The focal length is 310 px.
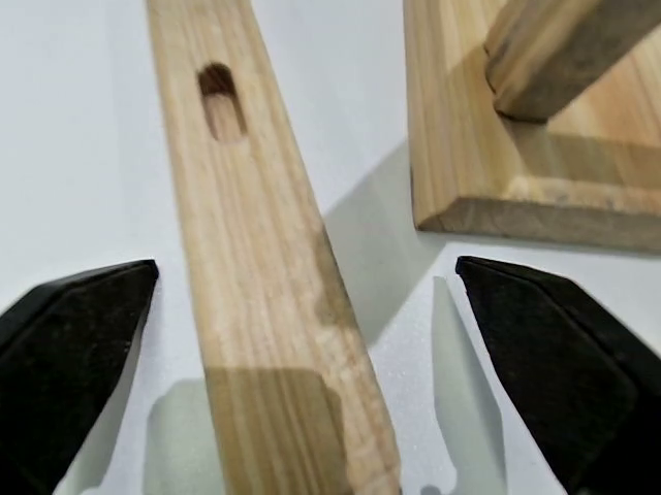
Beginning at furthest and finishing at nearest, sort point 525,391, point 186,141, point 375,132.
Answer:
point 375,132
point 186,141
point 525,391

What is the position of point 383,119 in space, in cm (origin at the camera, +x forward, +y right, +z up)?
(13.5, 2.5, 6.0)

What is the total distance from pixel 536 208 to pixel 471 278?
32mm

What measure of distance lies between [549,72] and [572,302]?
0.211 feet

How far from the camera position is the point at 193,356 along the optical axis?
0.092m

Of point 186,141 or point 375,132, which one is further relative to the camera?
point 375,132

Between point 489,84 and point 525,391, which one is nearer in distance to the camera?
point 525,391

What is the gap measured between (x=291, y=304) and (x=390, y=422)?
0.039 m

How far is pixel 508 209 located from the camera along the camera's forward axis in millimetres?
99

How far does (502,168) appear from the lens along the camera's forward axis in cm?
9.6

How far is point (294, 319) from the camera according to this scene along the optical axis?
82 mm

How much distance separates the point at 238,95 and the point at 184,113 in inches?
0.73

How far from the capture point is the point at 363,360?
3.18 inches

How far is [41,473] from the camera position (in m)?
0.055

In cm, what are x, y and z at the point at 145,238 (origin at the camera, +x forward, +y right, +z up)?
(10.4, -5.9, 0.7)

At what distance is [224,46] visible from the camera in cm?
11.1

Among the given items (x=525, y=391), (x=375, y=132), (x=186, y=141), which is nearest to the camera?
(x=525, y=391)

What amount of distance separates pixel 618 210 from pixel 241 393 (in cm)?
12.2

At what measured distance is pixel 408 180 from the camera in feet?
0.414

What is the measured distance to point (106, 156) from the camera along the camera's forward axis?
112 millimetres

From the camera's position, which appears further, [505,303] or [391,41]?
[391,41]

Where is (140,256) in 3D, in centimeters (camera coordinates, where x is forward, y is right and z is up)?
(10.1, -6.0, 0.1)
